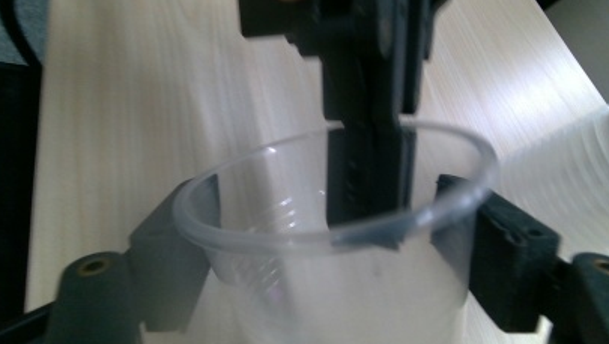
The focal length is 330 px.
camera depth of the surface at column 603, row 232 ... 151 mm.
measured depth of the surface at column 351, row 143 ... 92 mm.
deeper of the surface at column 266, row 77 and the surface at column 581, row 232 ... The surface at column 266, row 77.
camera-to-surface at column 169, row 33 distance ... 188 mm.
